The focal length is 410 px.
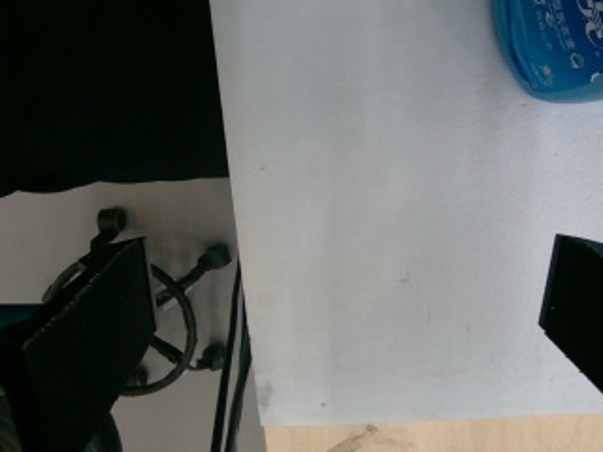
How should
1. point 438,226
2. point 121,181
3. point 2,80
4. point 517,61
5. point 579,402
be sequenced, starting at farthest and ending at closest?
point 121,181
point 2,80
point 579,402
point 438,226
point 517,61

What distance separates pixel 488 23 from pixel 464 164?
0.246 ft

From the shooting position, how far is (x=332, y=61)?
8.76 inches

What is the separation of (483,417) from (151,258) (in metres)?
0.818

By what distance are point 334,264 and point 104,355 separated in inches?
7.11

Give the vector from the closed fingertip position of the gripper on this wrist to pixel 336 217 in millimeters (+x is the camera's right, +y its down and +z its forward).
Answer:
(11, -11, 129)

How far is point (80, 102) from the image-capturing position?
1.009ft

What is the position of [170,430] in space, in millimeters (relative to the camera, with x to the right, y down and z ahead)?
(-331, 518, 1033)

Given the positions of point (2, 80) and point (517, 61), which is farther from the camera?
point (2, 80)

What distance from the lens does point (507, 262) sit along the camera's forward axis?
0.802 ft

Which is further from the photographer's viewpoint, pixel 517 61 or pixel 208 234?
pixel 208 234

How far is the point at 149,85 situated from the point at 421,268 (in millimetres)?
237

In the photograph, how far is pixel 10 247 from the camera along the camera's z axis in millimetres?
949

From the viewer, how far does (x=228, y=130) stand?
233 millimetres

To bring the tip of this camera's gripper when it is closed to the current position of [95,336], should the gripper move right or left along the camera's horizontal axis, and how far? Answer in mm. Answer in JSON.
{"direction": "left", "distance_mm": 47}

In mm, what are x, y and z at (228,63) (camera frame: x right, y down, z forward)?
(-40, -90, 224)

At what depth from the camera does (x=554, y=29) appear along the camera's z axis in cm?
16.9

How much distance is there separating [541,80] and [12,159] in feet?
1.244

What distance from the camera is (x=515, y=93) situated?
0.223 metres

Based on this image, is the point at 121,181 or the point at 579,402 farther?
the point at 121,181

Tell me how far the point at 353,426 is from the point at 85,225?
84.4cm

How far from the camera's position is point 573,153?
0.752 feet

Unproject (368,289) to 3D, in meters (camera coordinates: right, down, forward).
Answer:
(0.041, 0.039, 0.251)

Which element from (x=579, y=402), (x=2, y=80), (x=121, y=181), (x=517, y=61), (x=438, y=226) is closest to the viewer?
(x=517, y=61)

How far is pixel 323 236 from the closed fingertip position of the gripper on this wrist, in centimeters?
13.2

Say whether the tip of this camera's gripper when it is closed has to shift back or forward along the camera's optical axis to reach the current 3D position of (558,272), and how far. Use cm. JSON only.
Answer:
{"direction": "back", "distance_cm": 2.2}

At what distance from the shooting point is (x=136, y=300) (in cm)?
9.0
